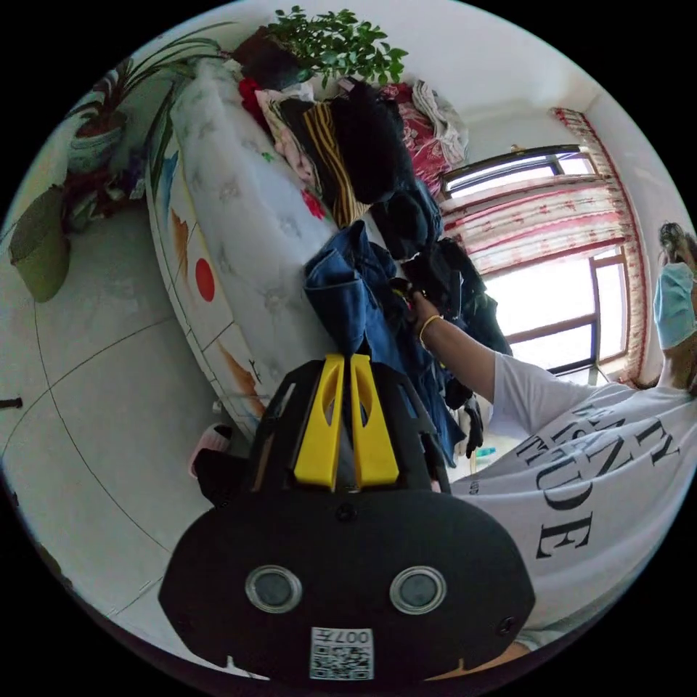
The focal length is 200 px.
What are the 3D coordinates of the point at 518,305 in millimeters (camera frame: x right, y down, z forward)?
(2576, -769, 2459)

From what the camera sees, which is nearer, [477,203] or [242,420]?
[242,420]

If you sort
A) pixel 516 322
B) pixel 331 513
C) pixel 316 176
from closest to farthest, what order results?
pixel 331 513, pixel 316 176, pixel 516 322

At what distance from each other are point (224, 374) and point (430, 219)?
1175mm

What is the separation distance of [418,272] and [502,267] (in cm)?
199.7

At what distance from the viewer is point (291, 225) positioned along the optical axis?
38.3 cm

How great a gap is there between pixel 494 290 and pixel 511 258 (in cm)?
63.4

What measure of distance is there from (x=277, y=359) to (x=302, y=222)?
32.4 centimetres

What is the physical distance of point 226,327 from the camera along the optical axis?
51.0cm

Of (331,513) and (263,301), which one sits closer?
(331,513)

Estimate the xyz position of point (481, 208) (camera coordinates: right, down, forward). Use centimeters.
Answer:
(161.4, -182.4, 183.8)

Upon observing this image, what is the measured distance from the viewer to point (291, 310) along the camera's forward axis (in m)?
0.38

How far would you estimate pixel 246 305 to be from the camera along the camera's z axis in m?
0.40

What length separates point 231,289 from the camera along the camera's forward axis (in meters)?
0.40

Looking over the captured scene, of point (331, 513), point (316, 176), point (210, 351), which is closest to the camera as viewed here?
point (331, 513)

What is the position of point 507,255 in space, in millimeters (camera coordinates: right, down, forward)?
(2031, -1289, 1997)

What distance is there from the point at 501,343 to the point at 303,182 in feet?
3.90

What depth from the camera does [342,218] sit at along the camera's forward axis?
1.833ft

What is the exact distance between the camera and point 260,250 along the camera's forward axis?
34.7 cm

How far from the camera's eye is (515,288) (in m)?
2.35

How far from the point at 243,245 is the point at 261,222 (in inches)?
2.29

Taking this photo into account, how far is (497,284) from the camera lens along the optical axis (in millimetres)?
2471

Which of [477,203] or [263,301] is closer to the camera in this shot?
[263,301]
